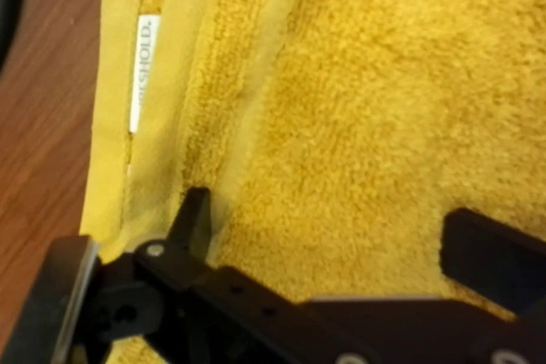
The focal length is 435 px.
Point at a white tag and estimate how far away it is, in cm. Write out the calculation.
Position in the image: (143, 72)
Edges: (133, 134), (150, 14)
Apparent span = sqrt((150 - 133)^2 + (134 - 14)^2) = 121 px
Real span: about 4.6 cm
Distance = focal length * real span / apparent span = 435 * 4.6 / 121 = 16.5 cm
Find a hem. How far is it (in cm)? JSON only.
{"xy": [111, 85], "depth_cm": 17.2}
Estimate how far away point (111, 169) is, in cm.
17.4
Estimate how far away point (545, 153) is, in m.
0.13
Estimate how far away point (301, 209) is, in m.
0.15
